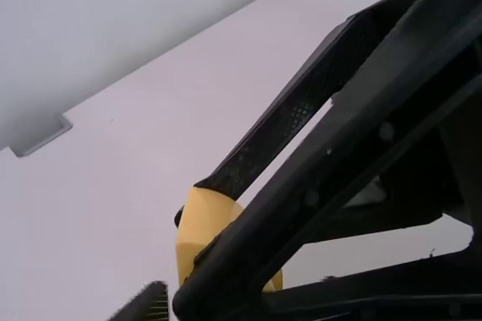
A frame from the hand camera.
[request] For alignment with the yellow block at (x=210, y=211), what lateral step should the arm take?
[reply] 0.9 cm to the left.
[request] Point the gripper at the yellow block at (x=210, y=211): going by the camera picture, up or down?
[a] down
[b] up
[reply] b
